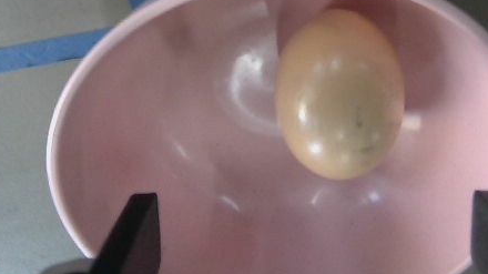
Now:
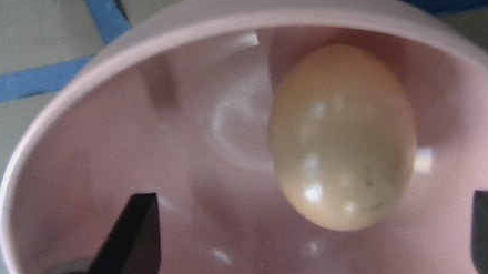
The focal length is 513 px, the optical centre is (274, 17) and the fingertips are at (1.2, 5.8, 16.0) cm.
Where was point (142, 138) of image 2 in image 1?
[164, 96]
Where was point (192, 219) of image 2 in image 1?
[208, 173]
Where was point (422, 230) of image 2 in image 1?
[411, 184]
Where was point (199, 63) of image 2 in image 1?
[216, 31]
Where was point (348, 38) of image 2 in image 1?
[346, 3]
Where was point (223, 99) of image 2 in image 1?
[237, 67]
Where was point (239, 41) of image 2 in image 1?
[250, 9]
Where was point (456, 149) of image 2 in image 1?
[441, 110]
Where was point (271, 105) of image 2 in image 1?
[277, 70]
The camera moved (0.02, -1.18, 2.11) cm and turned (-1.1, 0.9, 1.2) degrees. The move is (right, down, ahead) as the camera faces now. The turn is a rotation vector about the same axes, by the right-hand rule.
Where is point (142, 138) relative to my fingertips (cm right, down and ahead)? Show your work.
Same point in image 1: (164, 96)
Lens distortion: small
Without the rotation = (164, 96) rotated by (1.1, -0.9, -1.2) degrees = (157, 89)
Disparity in y = 89 - 138 = -49 px
Pixels from centre = 89 - 17 = 72 px
Depth = (focal length × move down - pixels from centre × move ahead) / disparity = (513 × (-1.18) - 72 × 2.11) / (-49) = (-605.34 - 151.92) / (-49) = -757.26 / (-49) = 15.5 cm
Right of the camera = (x - centre x) × depth / focal length = (142 - 274) × 15.5 / 513 = -4.0 cm
Down from the camera = (y - centre y) × depth / focal length = (138 - 17) × 15.5 / 513 = 3.7 cm
From the fingertips = (right, down, depth) - fingertips = (-4.0, 3.7, 15.5) - (1.2, 5.8, 16.0) = (-5.2, -2.1, -0.5) cm
Would closing now pinch that exact spot? no
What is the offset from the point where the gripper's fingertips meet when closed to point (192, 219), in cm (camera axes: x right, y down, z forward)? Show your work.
Same point in image 1: (208, 173)
Lens distortion: small
Without the rotation = (208, 173) rotated by (1.1, -0.9, -1.2) degrees = (203, 164)
Disparity in y = 164 - 219 = -55 px
Pixels from centre = 164 - 17 = 147 px
Depth = (focal length × move down - pixels from centre × move ahead) / disparity = (513 × (-1.18) - 147 × 2.11) / (-55) = (-605.34 - 310.17) / (-55) = -915.51 / (-55) = 16.6 cm
Right of the camera = (x - centre x) × depth / focal length = (192 - 274) × 16.6 / 513 = -2.7 cm
Down from the camera = (y - centre y) × depth / focal length = (219 - 17) × 16.6 / 513 = 6.5 cm
From the fingertips = (right, down, depth) - fingertips = (-2.7, 6.5, 16.6) - (1.2, 5.8, 16.0) = (-3.9, 0.7, 0.6) cm
Would closing now pinch that exact spot? maybe
